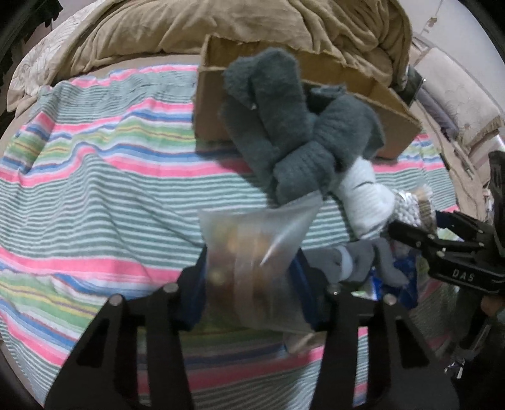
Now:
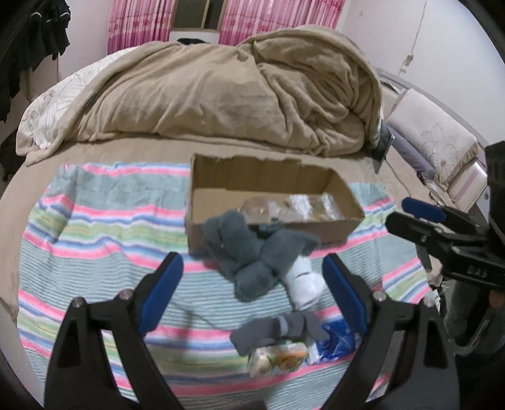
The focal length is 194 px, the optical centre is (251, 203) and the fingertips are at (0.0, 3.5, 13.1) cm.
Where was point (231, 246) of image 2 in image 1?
[269, 110]
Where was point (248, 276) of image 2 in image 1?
[296, 166]
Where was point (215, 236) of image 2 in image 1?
[243, 88]
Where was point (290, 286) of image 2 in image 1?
[347, 201]
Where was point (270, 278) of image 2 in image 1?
[333, 172]
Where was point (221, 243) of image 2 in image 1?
[253, 102]
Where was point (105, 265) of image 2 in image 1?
[74, 179]
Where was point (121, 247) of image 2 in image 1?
[99, 151]
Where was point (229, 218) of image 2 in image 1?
[268, 60]
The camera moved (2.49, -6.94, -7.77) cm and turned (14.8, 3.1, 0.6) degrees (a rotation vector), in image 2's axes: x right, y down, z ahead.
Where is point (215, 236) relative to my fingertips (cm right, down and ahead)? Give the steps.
Match in image 1: (243, 88)
Lens distortion: too large to triangulate
Depth ≈ 18.9 cm
Right of the camera = (x - centre x) × depth / focal length = (215 - 251) × 18.9 / 194 = -3.5 cm
Down from the camera = (y - centre y) × depth / focal length = (236 - 203) × 18.9 / 194 = 3.2 cm
From the fingertips = (right, down, depth) - fingertips = (-3.5, 3.2, 18.9) - (0.0, 3.5, 13.1) = (-3.5, -0.3, 5.8) cm
Would closing now pinch that exact spot? no
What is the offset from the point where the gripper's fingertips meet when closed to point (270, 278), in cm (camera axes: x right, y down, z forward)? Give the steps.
Match in image 1: (333, 172)
Lens distortion: too large to triangulate
Depth ≈ 19.7 cm
Right of the camera ≈ 2.1 cm
Down from the camera ≈ 8.0 cm
From the fingertips = (right, down, depth) - fingertips = (2.1, 8.0, 19.7) - (0.0, 3.5, 13.1) = (2.1, 4.5, 6.6) cm
Would closing now pinch that exact spot? no
